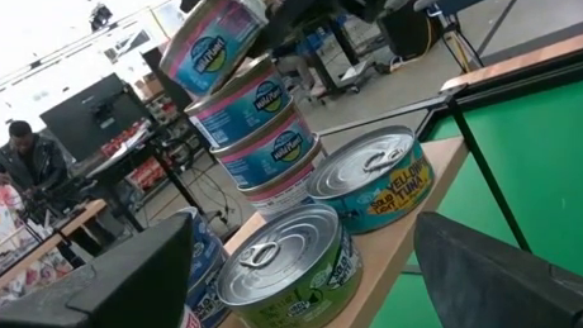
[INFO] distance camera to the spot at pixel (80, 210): 2.66 metres
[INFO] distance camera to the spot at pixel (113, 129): 3.07 metres
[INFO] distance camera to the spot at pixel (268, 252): 0.26 metres
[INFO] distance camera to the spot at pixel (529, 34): 3.05 metres
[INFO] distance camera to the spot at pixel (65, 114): 2.88 metres
